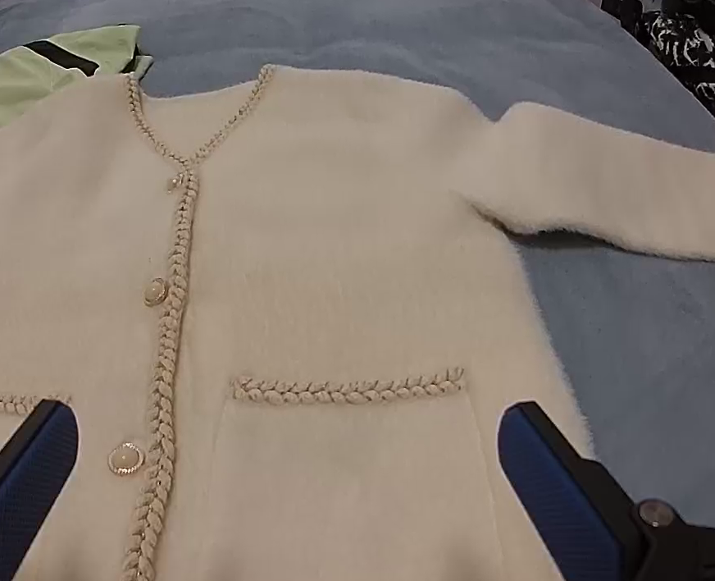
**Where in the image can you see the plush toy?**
There isn't a plush toy in this view.

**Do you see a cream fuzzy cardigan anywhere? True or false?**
True.

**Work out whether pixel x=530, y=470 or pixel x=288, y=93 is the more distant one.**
Pixel x=288, y=93.

